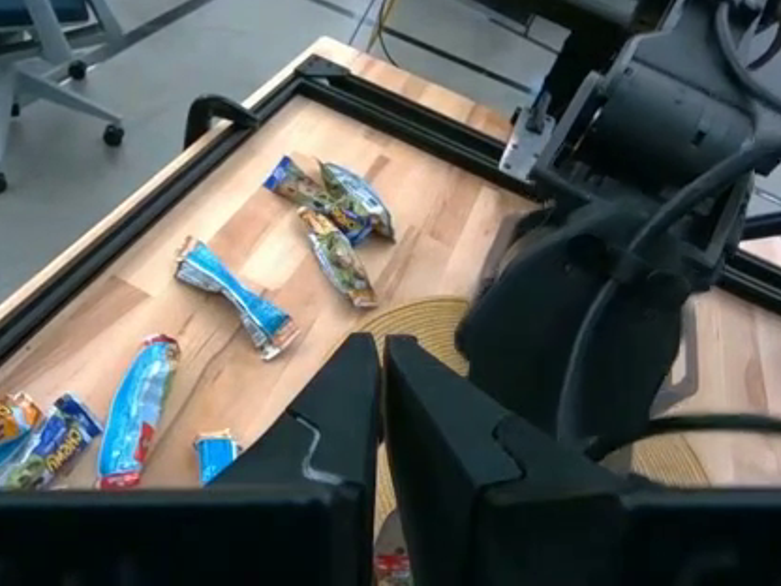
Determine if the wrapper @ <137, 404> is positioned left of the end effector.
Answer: Yes
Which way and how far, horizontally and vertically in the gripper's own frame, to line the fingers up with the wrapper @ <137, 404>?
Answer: Move the gripper 14.5 centimeters left and 19.5 centimeters down.
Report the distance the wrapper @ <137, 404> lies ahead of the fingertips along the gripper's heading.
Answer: Around 27.5 centimeters forward.
